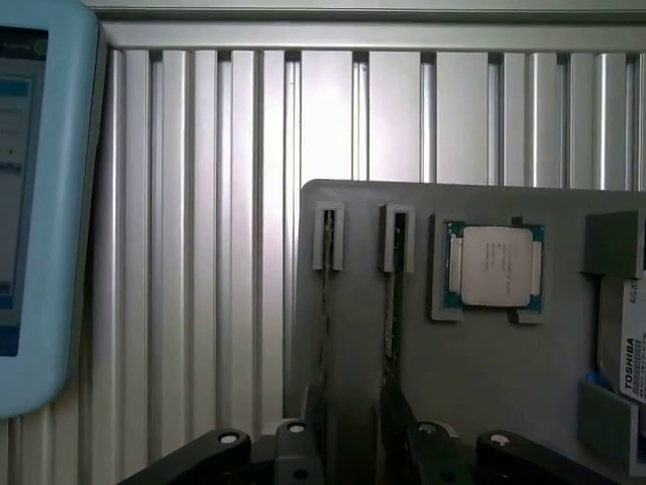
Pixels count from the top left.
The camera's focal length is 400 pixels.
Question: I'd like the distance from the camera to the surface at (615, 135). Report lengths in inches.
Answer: 9.2 inches

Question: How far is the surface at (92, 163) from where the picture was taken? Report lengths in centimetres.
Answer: 21.2 centimetres

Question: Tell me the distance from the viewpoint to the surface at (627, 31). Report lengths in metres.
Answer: 0.233 metres

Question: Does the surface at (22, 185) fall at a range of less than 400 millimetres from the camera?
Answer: yes

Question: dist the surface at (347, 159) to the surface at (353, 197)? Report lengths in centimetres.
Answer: 2.6 centimetres

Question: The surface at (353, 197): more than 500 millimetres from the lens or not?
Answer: no

